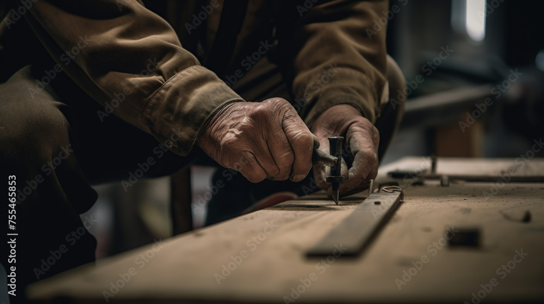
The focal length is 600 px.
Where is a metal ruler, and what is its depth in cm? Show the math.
Location: (359, 225)
Opposite edges: (308, 255), (402, 190)
Size in the image = √((402 − 308)² + (255 − 190)²) = 114 px
Real size ≈ 12.5 cm
Distance from the camera = focal length × real size ÷ size in the image = 600 × 12.5 ÷ 114 = 65.8 cm
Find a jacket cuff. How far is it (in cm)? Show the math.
Location: (186, 107)
Opposite edges: (155, 137), (217, 77)
Size in the image = √((217 − 155)² + (137 − 77)²) = 86 px
Real size ≈ 12.2 cm
Distance from the camera = focal length × real size ÷ size in the image = 600 × 12.2 ÷ 86 = 85.1 cm
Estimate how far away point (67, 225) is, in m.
0.880
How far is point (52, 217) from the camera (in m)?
0.876
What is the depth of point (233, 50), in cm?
115.6
